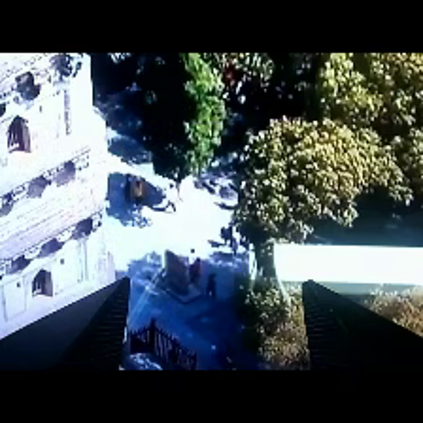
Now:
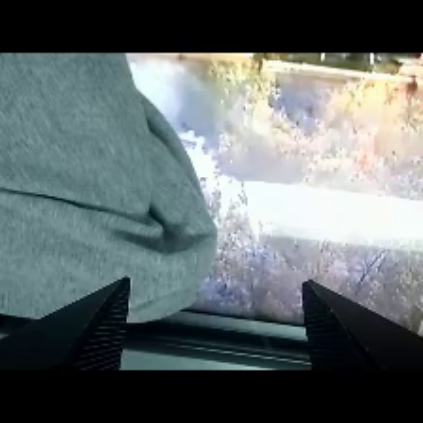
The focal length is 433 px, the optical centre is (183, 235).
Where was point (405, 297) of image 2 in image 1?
out of view
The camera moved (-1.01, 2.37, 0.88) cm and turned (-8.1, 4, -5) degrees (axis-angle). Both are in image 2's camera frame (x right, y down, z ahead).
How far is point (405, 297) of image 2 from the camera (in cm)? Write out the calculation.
In image 1: out of view, so can't triangulate
Depth by eye ≈ 34.8 cm
